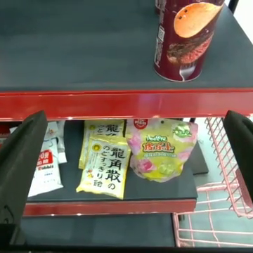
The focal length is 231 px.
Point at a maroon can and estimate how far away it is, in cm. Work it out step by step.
Position in the image: (184, 39)
Edge pixels: (155, 39), (210, 40)
Span in the image = √((210 - 155)² + (40 - 39)²) = 55 px
Actual span ≈ 6.3 cm
Distance = focal length · actual span / span in the image = 231 · 6.3 / 55 = 26.5 cm
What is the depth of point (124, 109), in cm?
31.4
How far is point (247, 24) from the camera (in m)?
2.177
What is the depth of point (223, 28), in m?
0.390
